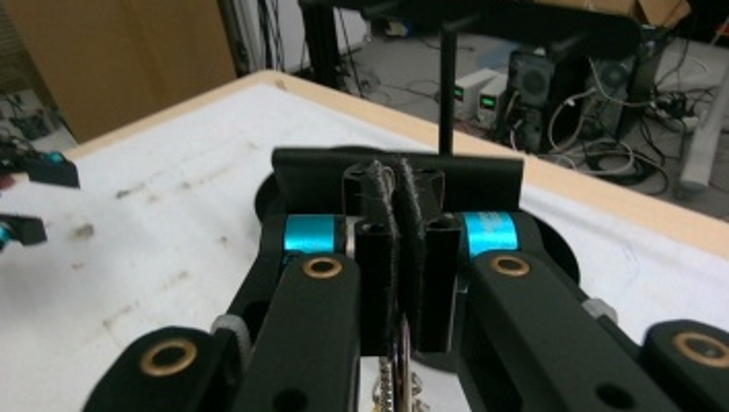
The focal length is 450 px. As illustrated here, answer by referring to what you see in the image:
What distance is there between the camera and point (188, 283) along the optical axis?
375 millimetres

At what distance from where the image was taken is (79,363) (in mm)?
318

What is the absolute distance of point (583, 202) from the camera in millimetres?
429

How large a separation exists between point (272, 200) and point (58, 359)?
0.22 m

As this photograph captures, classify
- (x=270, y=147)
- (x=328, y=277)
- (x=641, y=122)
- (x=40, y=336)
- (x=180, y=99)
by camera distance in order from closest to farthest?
1. (x=328, y=277)
2. (x=40, y=336)
3. (x=270, y=147)
4. (x=641, y=122)
5. (x=180, y=99)

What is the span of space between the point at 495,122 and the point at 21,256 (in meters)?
1.61

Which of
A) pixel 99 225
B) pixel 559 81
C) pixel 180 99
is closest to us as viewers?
pixel 99 225

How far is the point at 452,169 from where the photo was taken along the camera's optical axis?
314 mm

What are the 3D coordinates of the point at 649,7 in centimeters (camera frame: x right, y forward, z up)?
(129.2, 208.1, 90.0)

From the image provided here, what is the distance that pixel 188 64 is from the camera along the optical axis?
1884mm

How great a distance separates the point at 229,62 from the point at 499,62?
1342mm

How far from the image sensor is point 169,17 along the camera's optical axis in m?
1.77

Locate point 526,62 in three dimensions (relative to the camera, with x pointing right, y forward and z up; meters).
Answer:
(0.541, 1.527, 0.479)

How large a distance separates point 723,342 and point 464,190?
0.861 ft

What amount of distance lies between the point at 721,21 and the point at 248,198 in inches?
105.39

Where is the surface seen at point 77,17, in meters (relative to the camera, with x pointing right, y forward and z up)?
(-1.023, 1.578, 0.671)

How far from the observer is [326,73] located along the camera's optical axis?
5.050ft

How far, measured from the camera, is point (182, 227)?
0.44 metres

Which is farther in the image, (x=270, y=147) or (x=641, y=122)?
(x=641, y=122)

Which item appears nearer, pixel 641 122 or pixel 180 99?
pixel 641 122

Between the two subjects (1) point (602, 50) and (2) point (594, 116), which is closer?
(1) point (602, 50)

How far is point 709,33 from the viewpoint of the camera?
2280mm

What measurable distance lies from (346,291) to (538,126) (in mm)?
1674
